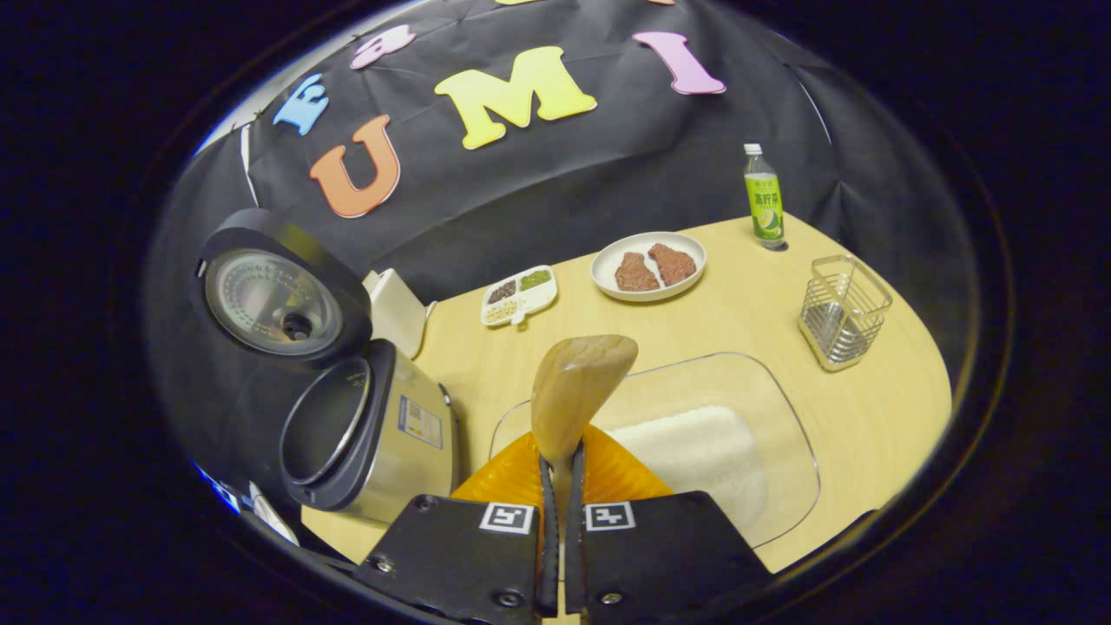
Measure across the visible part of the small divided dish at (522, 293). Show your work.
Real size ≈ 16.6 cm
Edges: (480, 314), (555, 283)
Size in pixels = √((555 − 480)² + (314 − 283)²) = 81 px
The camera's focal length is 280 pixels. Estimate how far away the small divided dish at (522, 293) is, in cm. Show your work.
Distance from the camera = focal length × real size / size in pixels = 280 × 16.6 / 81 = 57.4 cm
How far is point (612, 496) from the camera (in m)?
0.074
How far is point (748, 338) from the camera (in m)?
0.285
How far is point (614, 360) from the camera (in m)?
0.087
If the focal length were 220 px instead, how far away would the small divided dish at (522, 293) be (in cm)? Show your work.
Distance from the camera = focal length × real size / size in pixels = 220 × 16.6 / 81 = 45.1 cm
